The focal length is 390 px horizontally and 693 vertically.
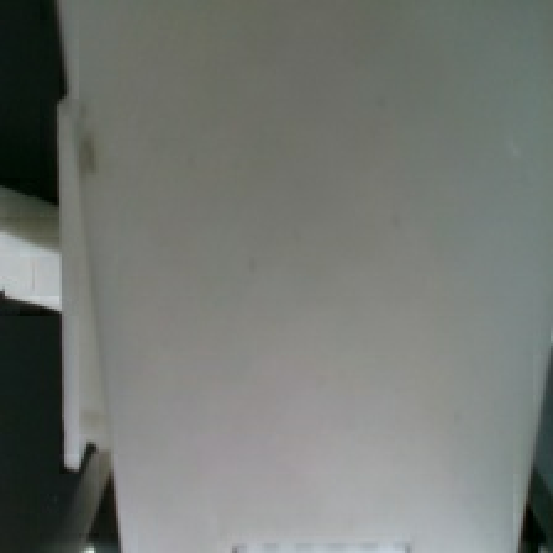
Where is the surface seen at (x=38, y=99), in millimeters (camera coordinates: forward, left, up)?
(212, 131, 53)

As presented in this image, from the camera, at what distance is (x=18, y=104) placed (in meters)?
0.212

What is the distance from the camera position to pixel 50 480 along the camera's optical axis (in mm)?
280

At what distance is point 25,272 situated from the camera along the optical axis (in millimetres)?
206

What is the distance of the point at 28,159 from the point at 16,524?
16.7 cm

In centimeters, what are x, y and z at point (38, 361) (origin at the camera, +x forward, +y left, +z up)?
(25.4, 15.7, -3.3)

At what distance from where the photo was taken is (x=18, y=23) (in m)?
0.202

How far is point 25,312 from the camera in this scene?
0.807 feet

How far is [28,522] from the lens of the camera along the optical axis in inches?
11.40

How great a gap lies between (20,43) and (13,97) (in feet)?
0.059

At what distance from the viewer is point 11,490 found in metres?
0.280

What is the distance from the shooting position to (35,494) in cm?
28.2

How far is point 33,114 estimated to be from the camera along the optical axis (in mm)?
214

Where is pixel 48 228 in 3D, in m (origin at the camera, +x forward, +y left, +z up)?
(0.214, 0.127, 0.013)

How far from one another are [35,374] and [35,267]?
71 millimetres
